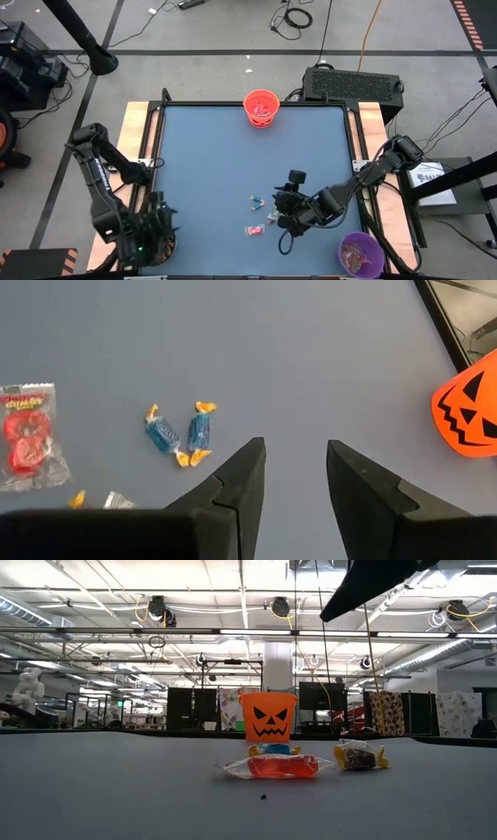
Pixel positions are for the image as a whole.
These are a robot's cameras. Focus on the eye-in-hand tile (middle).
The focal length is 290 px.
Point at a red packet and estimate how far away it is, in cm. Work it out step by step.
Position in the image: (27, 435)
Edges: (21, 384), (35, 489)
Apparent size = sqrt((35 - 21)^2 + (489 - 384)^2) = 106 px
Actual size: about 7.9 cm
Depth = focal length * actual size / apparent size = 290 * 7.9 / 106 = 21.6 cm
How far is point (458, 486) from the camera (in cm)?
37.5
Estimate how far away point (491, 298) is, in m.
3.004
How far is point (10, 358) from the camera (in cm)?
21.9
